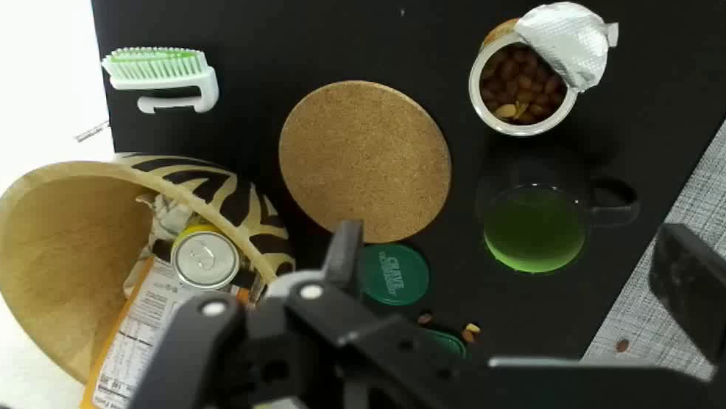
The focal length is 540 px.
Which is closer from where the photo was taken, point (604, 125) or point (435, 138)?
point (604, 125)

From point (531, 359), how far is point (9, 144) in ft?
3.11

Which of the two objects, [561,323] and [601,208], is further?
[561,323]

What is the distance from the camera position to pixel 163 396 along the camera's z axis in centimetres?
8.9

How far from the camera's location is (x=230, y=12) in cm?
51.4

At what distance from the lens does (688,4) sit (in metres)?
0.40

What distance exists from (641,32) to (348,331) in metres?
0.43

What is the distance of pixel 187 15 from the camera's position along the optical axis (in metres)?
0.53

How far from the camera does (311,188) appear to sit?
58.4 cm

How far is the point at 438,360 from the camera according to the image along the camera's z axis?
0.09 meters

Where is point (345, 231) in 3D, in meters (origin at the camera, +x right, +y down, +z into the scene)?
(-0.005, 0.007, 0.149)

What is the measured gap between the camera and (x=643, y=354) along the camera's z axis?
583 millimetres

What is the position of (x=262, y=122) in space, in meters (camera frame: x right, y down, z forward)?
(-0.103, -0.085, 0.565)

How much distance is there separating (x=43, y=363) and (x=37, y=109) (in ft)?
1.89

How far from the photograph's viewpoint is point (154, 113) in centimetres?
57.6

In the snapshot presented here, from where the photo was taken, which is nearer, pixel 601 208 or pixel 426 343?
pixel 426 343

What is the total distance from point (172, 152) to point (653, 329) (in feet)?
1.83
